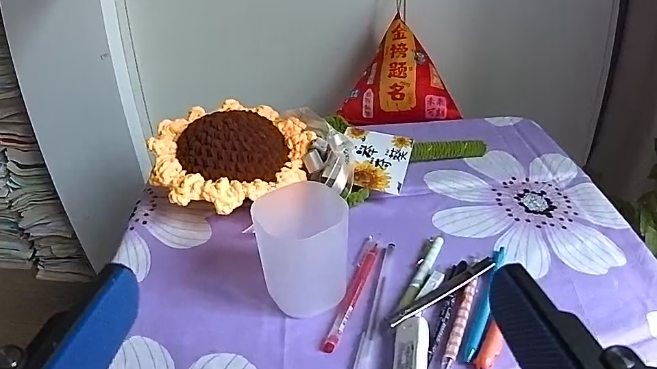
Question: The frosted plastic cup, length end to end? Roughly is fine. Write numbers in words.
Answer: eleven centimetres

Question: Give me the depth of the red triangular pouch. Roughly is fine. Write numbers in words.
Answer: sixty-seven centimetres

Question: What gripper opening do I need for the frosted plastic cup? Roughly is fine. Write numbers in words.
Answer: seven centimetres

